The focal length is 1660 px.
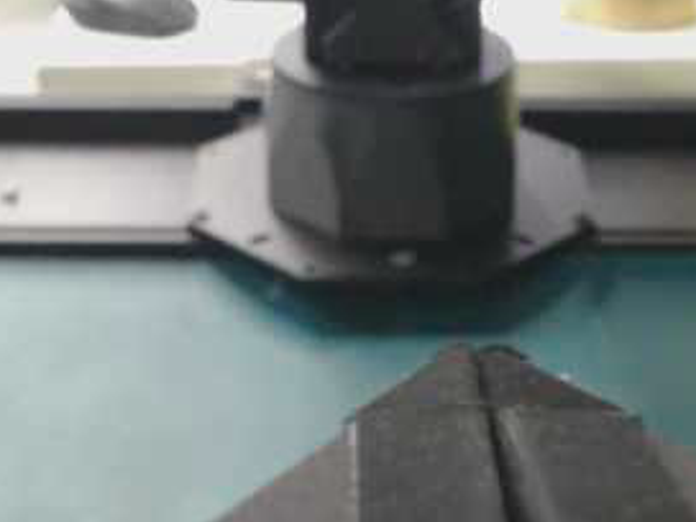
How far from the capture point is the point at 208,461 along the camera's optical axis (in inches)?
22.80

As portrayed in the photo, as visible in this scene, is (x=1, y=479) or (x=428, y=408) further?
(x=1, y=479)

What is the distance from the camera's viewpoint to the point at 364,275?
65.2cm

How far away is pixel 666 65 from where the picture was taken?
39.91 inches

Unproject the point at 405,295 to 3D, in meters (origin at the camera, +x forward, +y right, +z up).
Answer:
(0.672, 0.023, -0.014)

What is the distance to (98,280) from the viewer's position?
69.6cm

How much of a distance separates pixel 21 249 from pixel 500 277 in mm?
210

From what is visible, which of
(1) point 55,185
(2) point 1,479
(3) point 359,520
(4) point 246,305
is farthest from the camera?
(1) point 55,185

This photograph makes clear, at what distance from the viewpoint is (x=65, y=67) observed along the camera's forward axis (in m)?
1.024

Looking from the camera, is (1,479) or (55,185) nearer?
(1,479)

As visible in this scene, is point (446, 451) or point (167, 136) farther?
point (167, 136)

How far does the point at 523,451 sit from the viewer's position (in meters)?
0.124

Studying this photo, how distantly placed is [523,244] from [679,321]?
0.233 ft

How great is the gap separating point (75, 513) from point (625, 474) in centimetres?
46.0

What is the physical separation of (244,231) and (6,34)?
2.654 m

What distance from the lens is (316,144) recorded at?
65.0 centimetres

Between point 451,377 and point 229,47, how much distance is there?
36.45 inches

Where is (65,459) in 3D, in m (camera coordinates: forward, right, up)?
(0.581, -0.099, -0.069)

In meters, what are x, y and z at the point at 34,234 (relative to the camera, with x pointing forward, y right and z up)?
(0.724, -0.135, 0.011)

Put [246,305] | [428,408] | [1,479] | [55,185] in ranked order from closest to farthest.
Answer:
1. [428,408]
2. [1,479]
3. [246,305]
4. [55,185]

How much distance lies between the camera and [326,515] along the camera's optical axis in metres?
0.105

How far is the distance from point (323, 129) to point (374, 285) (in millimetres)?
64

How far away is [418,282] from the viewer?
65.2 cm
